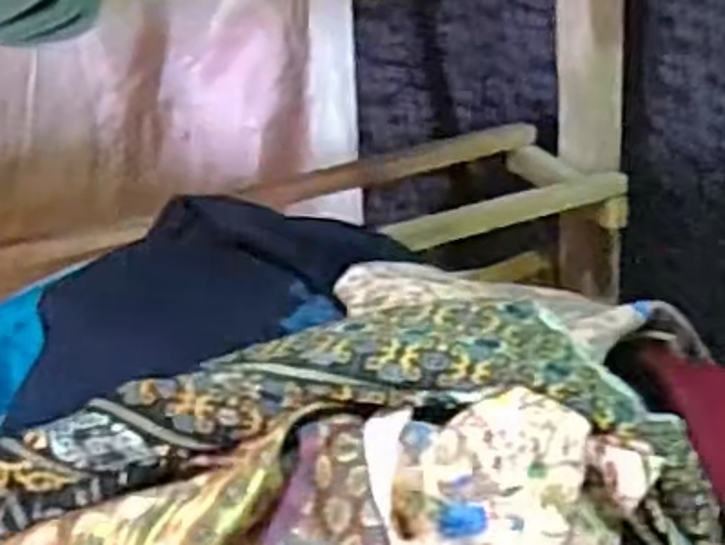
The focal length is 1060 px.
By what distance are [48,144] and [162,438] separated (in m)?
0.71

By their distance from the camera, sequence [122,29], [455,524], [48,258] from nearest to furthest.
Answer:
[455,524] → [48,258] → [122,29]

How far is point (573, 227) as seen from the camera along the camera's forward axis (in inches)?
42.99

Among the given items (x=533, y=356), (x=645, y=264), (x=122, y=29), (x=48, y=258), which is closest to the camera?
(x=533, y=356)

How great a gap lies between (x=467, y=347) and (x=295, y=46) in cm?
84.2

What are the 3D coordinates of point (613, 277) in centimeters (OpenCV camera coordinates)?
(26.0, 0.4, 108.2)

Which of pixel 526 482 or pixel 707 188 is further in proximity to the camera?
pixel 707 188

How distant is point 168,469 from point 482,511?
0.19 metres

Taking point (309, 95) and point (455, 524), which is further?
point (309, 95)

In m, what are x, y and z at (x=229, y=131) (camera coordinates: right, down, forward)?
(-0.157, -0.168, 1.309)

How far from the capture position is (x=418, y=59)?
4.412 ft

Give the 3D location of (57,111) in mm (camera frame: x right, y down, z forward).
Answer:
(-331, -174, 1211)

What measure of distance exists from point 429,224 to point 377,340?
1.439ft

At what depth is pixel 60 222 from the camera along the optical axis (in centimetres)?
124.5

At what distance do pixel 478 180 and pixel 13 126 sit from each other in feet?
1.77

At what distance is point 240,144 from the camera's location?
1317mm

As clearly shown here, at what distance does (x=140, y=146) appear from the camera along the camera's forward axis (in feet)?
4.17

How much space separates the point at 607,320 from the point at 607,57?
0.40m

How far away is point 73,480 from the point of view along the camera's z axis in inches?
23.09

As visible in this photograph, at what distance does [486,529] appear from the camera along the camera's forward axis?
18.90 inches

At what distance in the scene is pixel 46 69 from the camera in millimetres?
1193

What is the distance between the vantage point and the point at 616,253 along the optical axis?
107.7 cm

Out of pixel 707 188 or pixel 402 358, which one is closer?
pixel 402 358
